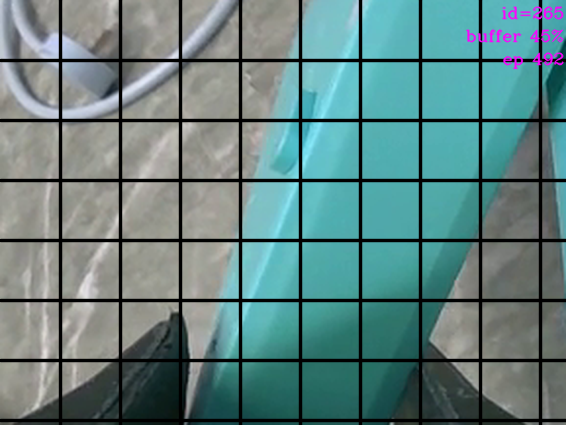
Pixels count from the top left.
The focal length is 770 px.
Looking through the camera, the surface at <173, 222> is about 344 millimeters away.
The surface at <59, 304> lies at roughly 365 millimeters from the camera.
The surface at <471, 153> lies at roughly 115 millimeters from the camera.
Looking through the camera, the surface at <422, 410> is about 107 millimeters away.
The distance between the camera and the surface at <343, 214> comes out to 118 millimeters.
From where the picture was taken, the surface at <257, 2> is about 361 millimeters away.
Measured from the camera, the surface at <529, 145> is 266 millimeters away.
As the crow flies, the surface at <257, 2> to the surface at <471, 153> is 264 millimeters.
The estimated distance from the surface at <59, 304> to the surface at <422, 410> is 287 millimeters.
